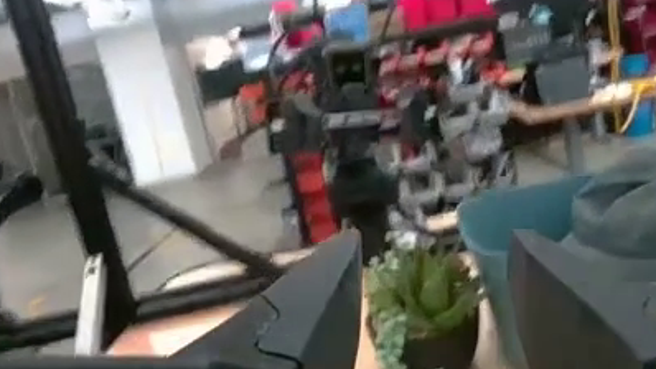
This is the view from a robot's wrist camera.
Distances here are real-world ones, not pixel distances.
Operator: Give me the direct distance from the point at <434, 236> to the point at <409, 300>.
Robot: about 351 millimetres
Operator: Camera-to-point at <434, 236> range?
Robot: about 782 millimetres
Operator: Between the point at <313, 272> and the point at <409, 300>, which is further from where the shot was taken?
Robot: the point at <409, 300>
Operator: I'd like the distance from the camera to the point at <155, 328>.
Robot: about 761 millimetres
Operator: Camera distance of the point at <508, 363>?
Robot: about 469 millimetres
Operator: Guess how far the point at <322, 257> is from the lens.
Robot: about 90 millimetres
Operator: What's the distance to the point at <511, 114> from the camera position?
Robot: about 2359 millimetres
